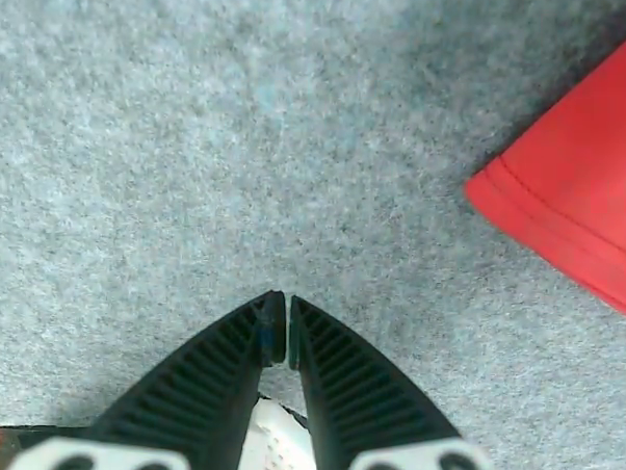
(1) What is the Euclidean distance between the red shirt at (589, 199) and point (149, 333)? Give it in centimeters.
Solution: 20.1 cm
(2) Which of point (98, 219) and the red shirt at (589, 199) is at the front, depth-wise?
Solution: The red shirt at (589, 199)
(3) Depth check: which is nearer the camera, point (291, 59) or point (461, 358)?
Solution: Point (291, 59)
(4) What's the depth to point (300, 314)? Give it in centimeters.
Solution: 12.5 cm
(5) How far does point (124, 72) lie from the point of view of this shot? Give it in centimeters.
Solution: 15.9 cm
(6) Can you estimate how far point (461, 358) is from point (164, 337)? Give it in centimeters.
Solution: 14.7 cm
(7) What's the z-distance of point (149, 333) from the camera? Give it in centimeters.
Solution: 23.8 cm
